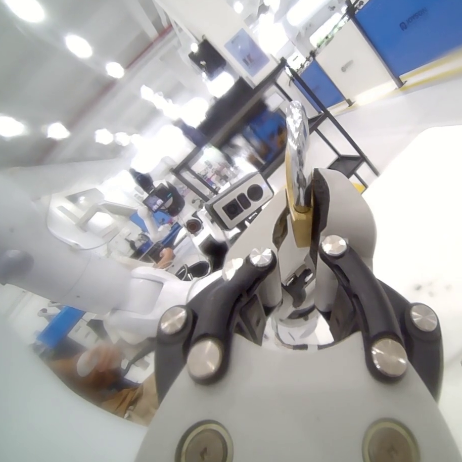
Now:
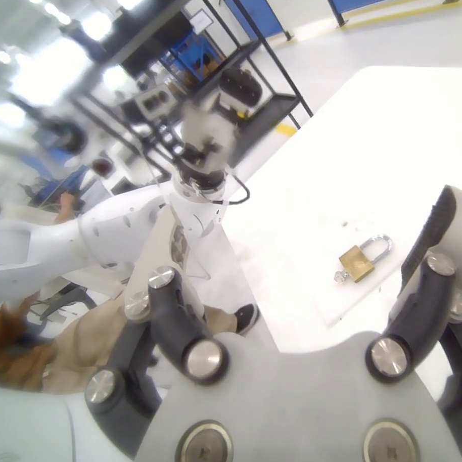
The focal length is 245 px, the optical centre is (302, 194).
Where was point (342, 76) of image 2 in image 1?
[405, 131]
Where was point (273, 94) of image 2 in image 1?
[338, 156]
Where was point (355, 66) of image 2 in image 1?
[417, 122]
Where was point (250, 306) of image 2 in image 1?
hidden
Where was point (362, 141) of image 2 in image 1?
[430, 201]
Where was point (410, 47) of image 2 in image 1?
out of view
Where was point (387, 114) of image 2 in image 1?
[454, 172]
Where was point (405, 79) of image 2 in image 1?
out of view
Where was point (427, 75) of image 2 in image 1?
out of view
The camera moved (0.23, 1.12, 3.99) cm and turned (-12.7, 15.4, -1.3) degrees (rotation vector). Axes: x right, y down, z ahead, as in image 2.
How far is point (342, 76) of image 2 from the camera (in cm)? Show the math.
In image 1: (405, 131)
Lens distortion: small
Corrected for the turn = (405, 131) rotated by (12.7, -15.4, 1.3) degrees = (341, 77)
Disparity in x = 341 - 342 = -1 px, too small to triangulate
Estimated depth: about 217.2 cm
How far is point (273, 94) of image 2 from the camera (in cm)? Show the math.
In image 1: (338, 156)
Lens distortion: small
Corrected for the turn = (338, 156) rotated by (12.7, -15.4, 1.3) degrees = (273, 97)
Disparity in y = 97 - 94 = 3 px, too small to triangulate
Estimated depth: about 162.7 cm
